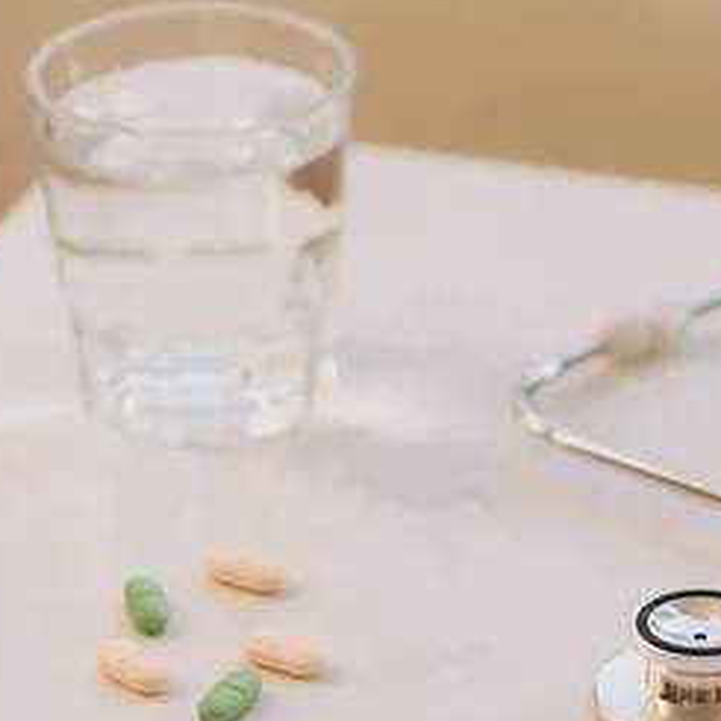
Width across the clear glass of water at (198, 213), please. Measure in cm. Format: JSON Answer: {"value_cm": 7.0}
How far does the clear glass of water at (198, 213) extend at its longest, in cm? Format: JSON Answer: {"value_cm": 10.6}
Can you estimate how long the glass rim is, in cm? Format: JSON Answer: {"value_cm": 7.8}
